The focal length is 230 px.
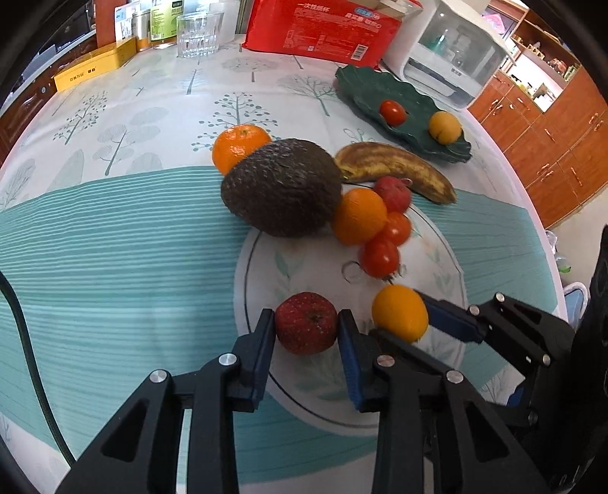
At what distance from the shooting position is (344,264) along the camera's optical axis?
164 mm

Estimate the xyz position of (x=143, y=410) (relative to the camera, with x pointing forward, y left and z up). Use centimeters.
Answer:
(5.1, 5.2, -5.0)

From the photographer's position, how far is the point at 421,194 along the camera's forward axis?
0.221 m

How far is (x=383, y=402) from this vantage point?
6.4 centimetres

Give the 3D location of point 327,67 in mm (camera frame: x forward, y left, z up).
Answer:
(317, -45, 342)

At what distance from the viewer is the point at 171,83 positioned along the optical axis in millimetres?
210

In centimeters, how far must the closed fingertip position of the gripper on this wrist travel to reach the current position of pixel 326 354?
3.0

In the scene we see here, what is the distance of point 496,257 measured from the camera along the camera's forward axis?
225 mm

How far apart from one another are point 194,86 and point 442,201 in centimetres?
32.3

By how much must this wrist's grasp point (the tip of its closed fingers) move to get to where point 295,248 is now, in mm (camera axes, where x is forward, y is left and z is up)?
(28, 5, 41)

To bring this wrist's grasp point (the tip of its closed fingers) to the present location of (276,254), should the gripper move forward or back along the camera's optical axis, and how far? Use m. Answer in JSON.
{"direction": "forward", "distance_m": 0.024}

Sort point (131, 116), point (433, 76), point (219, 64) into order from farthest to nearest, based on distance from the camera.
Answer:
point (433, 76) → point (219, 64) → point (131, 116)

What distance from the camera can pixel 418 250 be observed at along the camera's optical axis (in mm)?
188

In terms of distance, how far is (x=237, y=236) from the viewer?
152mm

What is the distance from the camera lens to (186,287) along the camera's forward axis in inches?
5.15

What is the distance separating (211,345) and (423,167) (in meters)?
0.228

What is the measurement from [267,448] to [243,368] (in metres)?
0.079

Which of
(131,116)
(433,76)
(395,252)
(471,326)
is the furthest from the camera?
(433,76)

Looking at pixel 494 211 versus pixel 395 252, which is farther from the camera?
pixel 494 211

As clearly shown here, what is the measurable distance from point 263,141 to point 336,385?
171 mm

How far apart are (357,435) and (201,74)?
1.408ft

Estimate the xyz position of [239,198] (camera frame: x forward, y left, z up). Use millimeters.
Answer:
(123, 35, 32)

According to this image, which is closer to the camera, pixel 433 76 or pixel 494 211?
pixel 494 211

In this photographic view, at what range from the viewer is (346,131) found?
0.230m

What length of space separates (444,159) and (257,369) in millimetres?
301

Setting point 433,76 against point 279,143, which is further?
point 433,76

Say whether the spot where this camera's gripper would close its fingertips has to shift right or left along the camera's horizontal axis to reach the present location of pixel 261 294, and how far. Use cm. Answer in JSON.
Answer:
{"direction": "left", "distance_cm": 2.5}
